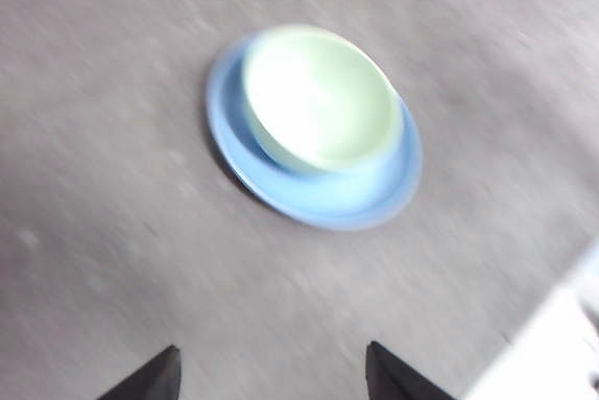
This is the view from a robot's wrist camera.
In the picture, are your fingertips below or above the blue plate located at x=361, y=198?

Below.

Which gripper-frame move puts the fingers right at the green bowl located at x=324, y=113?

Right by 4.6 centimeters, up by 2.9 centimeters, forward by 36.5 centimeters.

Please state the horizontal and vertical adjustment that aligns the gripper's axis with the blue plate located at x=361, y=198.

Right by 7.8 centimeters, down by 4.2 centimeters.

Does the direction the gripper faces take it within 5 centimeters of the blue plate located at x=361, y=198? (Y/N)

N.

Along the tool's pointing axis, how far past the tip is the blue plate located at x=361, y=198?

Roughly 31.4 centimeters.

